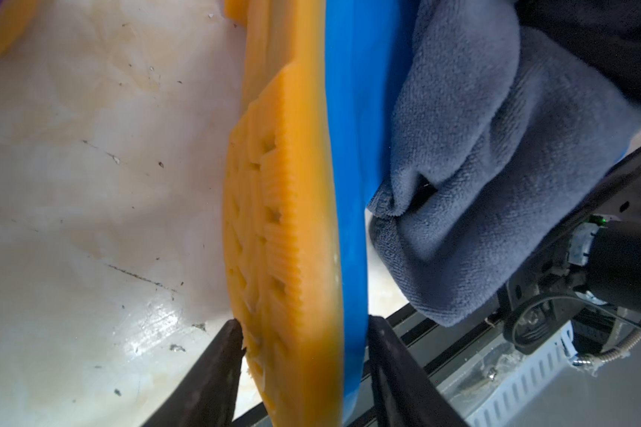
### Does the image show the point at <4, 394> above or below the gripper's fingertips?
In the image, the point at <4, 394> is below the gripper's fingertips.

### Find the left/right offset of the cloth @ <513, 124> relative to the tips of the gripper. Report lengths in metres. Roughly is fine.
Should be 0.09 m right.

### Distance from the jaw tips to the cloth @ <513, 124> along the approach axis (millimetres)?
39 mm forward.

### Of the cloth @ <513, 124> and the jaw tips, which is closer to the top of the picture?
The cloth @ <513, 124> is nearer the top of the picture than the jaw tips.

